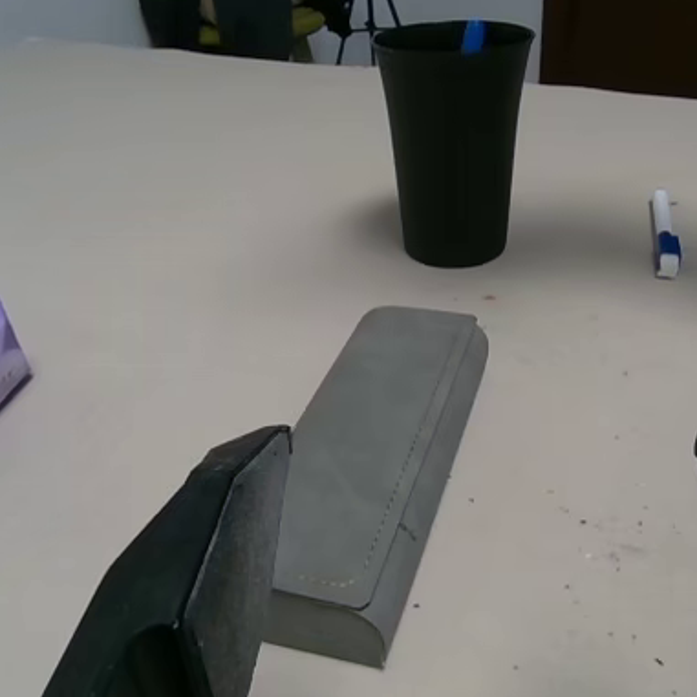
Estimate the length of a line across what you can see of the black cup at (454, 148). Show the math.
Actual size ≈ 13.1 cm
Opposite edges: (454, 22), (454, 266)
Size in pixels = 266 - 22 = 244 px
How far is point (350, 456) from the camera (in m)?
0.233
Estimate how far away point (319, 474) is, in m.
0.227
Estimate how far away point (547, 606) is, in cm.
21.4
